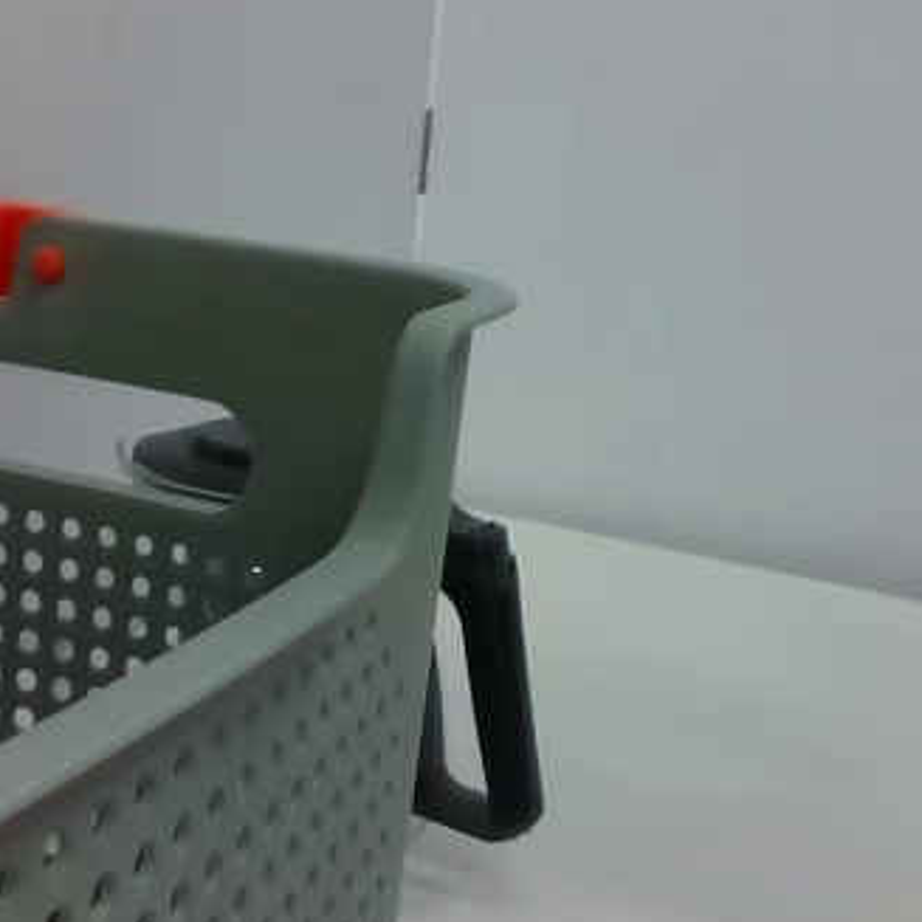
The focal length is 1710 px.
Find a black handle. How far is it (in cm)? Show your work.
Position in the image: (477, 562)
Edge pixels: (474, 836), (510, 548)
Size in pixels = √((510 − 474)² + (836 − 548)²) = 290 px
Actual size ≈ 8.6 cm
Distance = focal length × actual size / size in pixels = 1710 × 8.6 / 290 = 50.7 cm
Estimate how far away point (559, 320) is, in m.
0.896
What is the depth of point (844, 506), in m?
0.856
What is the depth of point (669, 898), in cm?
51.3
